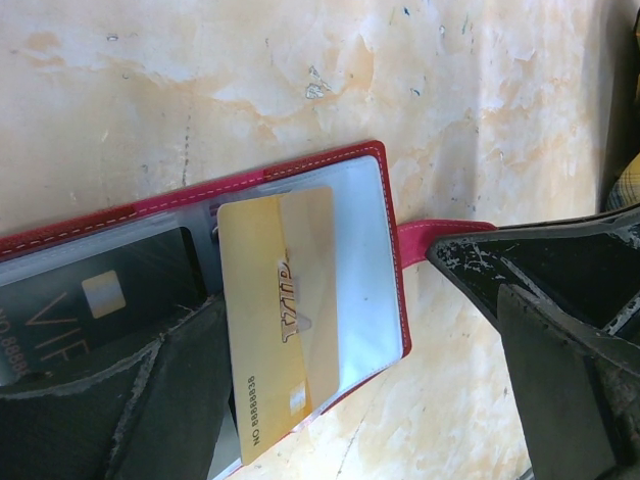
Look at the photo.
Between the surface at (150, 194) and the surface at (260, 24), how far is it in m? Just the number. -> 0.07
i need the depth for the surface at (422, 284)
Report lengths in m. Just the number. -> 0.22
What is the true 3D distance from the surface at (94, 140) to the surface at (385, 32) in m? Just the number. -> 0.12
Note to self: check how much farther the surface at (390, 420) is from the camera than the surface at (260, 24). Report lengths in m. Just the number. -> 0.07
Length of the straight line joining the surface at (390, 420) and the surface at (507, 92) in m? Just the number. -> 0.19
The surface at (150, 194) — depth in m? Just the number. -> 0.14
nearer the camera? the surface at (385, 32) or the surface at (507, 92) -> surface at (385, 32)
How far is the surface at (94, 140) from me, looking through this camera in m? Just the number. -> 0.13
